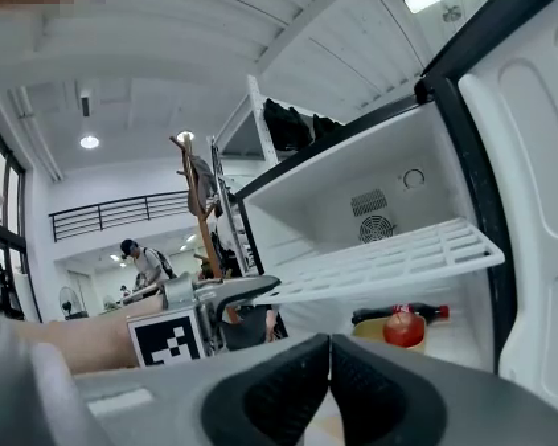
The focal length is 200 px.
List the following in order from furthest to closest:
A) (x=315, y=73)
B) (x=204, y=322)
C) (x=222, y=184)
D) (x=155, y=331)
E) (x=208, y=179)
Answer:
1. (x=315, y=73)
2. (x=222, y=184)
3. (x=208, y=179)
4. (x=204, y=322)
5. (x=155, y=331)

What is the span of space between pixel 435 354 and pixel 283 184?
1.663 feet

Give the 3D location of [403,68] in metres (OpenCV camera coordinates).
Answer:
(1.556, -2.181, 1.995)

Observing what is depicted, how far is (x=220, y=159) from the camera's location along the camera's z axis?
146.5 cm

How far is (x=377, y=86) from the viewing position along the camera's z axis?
2.403 metres

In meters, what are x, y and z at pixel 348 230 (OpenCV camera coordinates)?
(0.179, 0.020, 0.494)

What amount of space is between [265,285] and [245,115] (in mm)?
1115

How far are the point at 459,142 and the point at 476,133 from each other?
2.2cm

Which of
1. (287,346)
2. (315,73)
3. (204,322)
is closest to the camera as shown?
(287,346)

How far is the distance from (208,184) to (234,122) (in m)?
0.538

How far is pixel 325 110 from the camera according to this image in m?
2.638

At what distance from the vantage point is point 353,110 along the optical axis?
2.927 meters

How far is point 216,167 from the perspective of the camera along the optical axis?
4.629ft

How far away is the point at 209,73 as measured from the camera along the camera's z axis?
5.311ft

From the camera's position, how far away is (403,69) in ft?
6.639

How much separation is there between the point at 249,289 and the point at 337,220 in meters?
0.342

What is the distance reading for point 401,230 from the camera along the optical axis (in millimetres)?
402

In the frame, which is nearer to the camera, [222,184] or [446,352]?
[446,352]

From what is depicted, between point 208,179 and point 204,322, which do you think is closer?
point 204,322

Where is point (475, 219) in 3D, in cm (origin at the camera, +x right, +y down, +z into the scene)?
(20.9, -0.8, 15.0)

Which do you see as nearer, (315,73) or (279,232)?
(279,232)

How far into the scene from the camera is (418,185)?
36.8 centimetres

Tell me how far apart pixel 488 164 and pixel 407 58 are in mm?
3024
